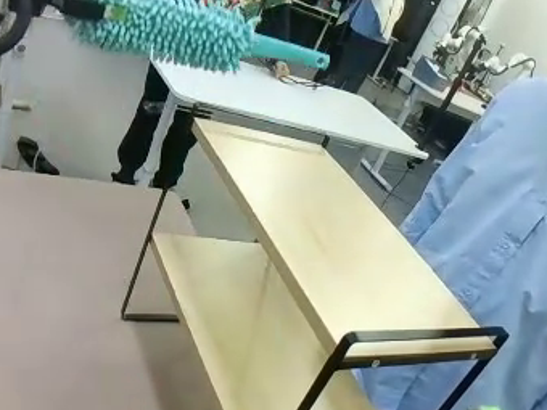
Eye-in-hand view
distance from camera to the point at (504, 272)? Measure in mm.
=> 686
The point at (87, 340) — depth? Measure in mm.
=> 755
The point at (253, 349) is less than 400 millimeters from camera, true? Write 1 for yes and 0 for no.
=> 0
Estimate the camera's range to the point at (536, 177). Measure in mm.
=> 670
